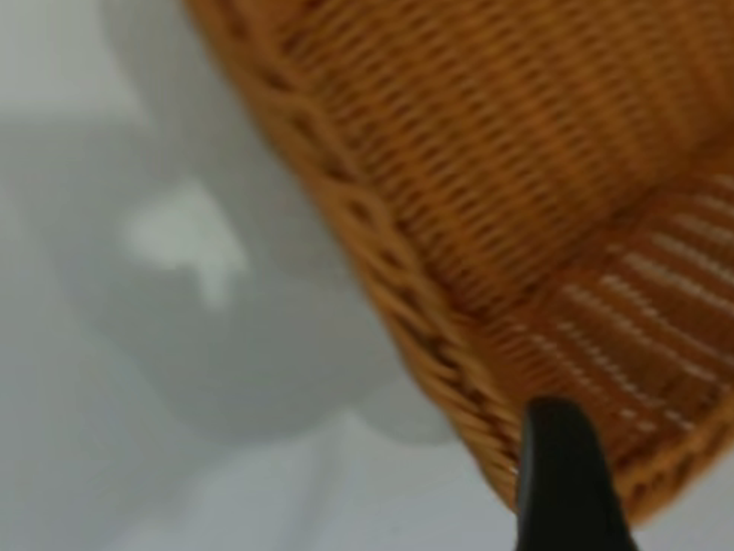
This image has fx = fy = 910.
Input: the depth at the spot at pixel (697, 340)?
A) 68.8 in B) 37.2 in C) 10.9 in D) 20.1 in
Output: C
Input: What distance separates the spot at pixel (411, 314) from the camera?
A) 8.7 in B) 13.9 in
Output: A
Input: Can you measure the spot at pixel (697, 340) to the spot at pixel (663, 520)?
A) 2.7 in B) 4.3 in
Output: B
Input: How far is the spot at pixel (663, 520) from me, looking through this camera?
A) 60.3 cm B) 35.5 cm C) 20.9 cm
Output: B
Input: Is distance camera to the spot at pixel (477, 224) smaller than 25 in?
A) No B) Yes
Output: B
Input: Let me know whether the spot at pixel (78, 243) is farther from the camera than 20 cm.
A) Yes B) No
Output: A
